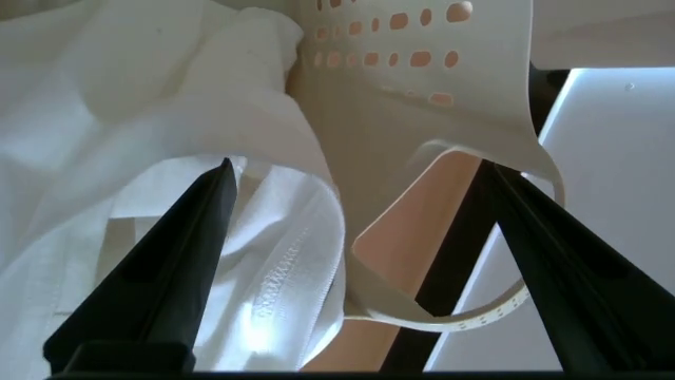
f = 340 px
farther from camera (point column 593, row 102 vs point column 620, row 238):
point column 593, row 102
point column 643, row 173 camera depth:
53.5 centimeters
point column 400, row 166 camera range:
26.9 centimeters
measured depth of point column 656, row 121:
54.5 centimeters
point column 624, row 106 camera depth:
58.8 centimeters
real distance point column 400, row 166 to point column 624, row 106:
56.1 centimeters
